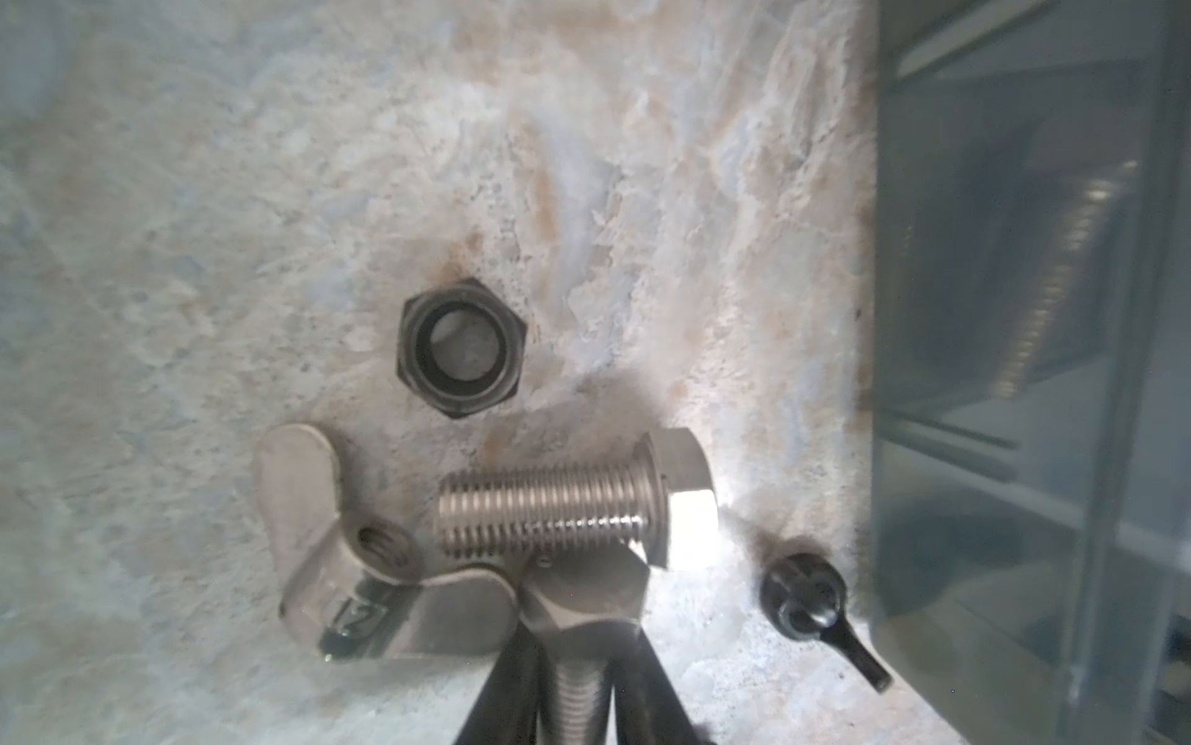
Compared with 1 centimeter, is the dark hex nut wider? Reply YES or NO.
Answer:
YES
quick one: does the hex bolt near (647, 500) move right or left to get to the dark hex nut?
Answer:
left
